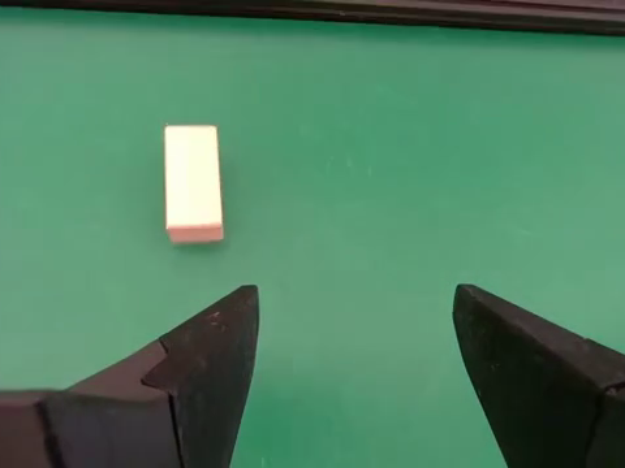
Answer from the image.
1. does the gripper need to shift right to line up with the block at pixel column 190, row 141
No
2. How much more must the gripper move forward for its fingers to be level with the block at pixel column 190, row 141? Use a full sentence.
Depth-wise, along the approach, the block at pixel column 190, row 141 lies in front of the fingers by 142 millimetres.
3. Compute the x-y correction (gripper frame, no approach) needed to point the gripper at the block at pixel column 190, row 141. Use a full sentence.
In gripper coordinates, pointing the fingers straight at the block at pixel column 190, row 141 calls for a shift of 81 millimetres left and 26 millimetres up.
